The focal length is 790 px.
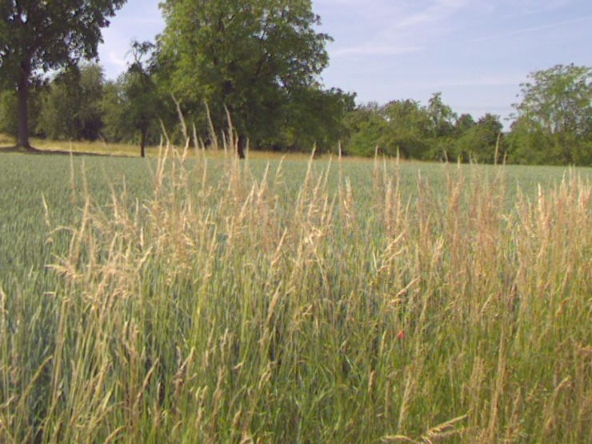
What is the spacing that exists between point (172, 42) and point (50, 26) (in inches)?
464

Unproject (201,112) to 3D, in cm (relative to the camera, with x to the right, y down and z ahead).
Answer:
(-649, -730, 5533)

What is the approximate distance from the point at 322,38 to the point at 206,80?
31.3 feet

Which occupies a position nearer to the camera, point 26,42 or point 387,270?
point 387,270

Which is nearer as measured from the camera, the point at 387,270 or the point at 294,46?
the point at 387,270

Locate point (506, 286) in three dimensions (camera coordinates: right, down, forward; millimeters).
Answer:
(1304, 389, 5636)

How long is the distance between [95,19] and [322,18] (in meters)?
16.6

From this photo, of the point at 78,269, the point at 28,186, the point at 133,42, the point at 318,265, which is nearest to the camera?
the point at 78,269

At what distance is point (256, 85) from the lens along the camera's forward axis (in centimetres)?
5753

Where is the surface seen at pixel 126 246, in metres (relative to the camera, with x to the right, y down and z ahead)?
(-1.19, 0.18, 5.58)

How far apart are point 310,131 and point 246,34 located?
937cm

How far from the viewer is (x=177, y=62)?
188 feet

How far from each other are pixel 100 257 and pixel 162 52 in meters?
54.8

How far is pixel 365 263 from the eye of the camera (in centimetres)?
552

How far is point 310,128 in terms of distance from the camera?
59353 millimetres

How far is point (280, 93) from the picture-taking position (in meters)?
59.4

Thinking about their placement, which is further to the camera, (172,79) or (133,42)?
(133,42)

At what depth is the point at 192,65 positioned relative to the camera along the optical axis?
55.5 meters

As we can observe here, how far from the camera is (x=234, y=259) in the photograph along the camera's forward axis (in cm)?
560

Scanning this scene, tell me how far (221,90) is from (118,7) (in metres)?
15.1

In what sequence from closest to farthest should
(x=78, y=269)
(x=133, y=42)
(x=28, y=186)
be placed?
(x=78, y=269) < (x=28, y=186) < (x=133, y=42)

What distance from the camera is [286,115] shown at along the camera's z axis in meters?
57.0

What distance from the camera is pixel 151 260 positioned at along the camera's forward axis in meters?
5.14
